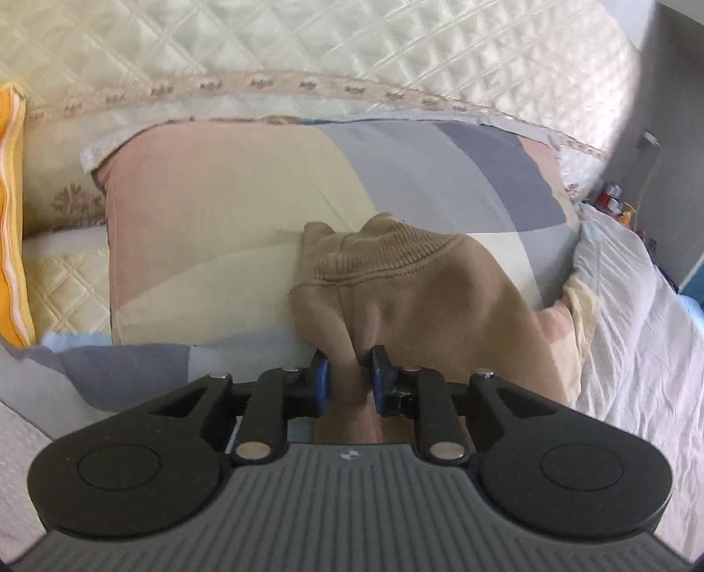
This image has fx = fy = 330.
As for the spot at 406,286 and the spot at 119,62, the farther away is the spot at 119,62.
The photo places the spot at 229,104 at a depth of 309 mm.
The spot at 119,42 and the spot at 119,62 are 22 mm apart.
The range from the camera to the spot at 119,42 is 207 mm.
